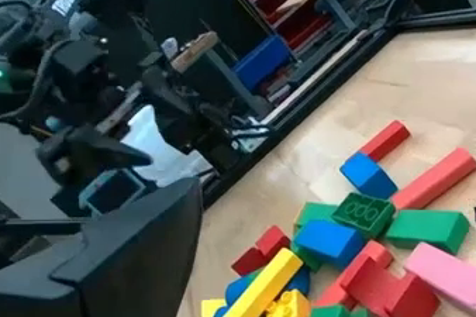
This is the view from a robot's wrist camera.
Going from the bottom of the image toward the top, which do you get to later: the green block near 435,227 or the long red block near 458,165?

the long red block

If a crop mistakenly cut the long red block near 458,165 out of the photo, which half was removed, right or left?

right

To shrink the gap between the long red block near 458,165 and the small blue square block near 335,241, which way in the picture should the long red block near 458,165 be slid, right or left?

left

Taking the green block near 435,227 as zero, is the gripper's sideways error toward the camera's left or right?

left

